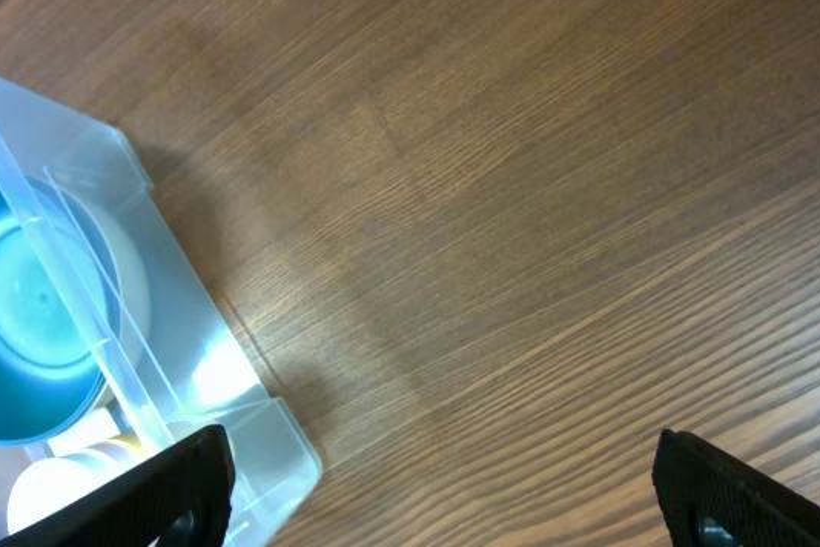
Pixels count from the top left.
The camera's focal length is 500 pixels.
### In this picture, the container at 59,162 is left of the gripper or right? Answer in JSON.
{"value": "left"}

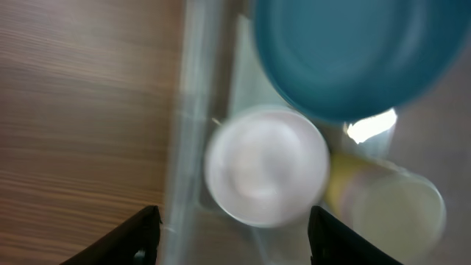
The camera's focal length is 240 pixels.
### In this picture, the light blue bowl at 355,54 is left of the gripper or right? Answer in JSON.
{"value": "right"}

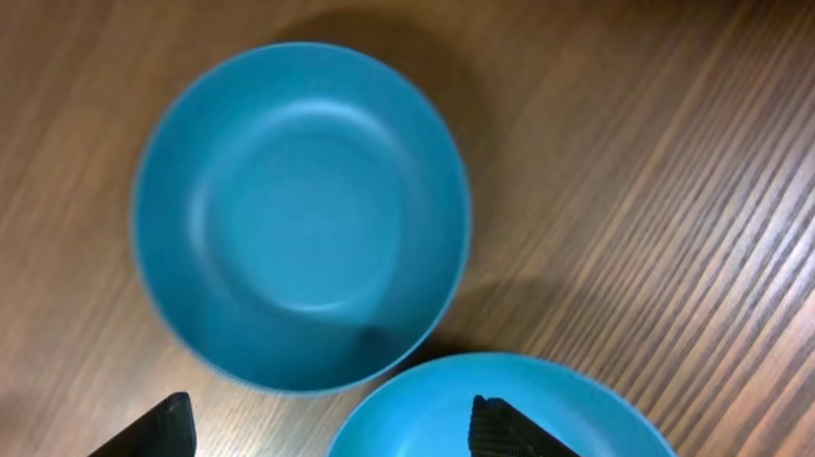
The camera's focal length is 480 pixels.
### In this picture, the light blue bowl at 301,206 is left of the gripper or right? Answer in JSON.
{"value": "left"}

